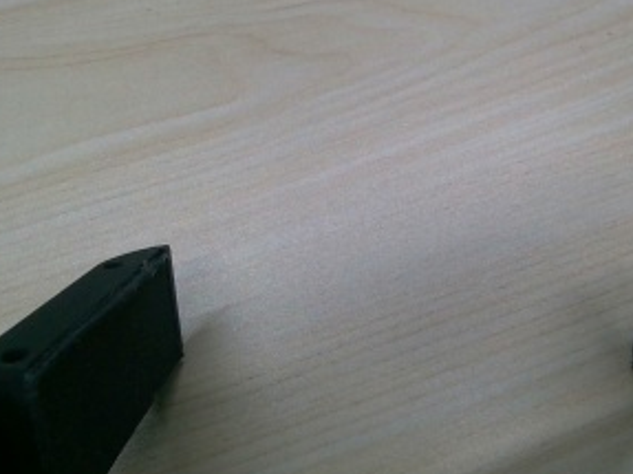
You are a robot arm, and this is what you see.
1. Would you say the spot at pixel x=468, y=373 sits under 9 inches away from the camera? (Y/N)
Y
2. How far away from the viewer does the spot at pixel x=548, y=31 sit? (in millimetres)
Roughly 135 millimetres from the viewpoint.
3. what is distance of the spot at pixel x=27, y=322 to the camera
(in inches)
3 inches.
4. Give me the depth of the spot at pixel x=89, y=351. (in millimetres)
67 millimetres, roughly.
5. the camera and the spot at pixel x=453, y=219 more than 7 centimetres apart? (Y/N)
Y
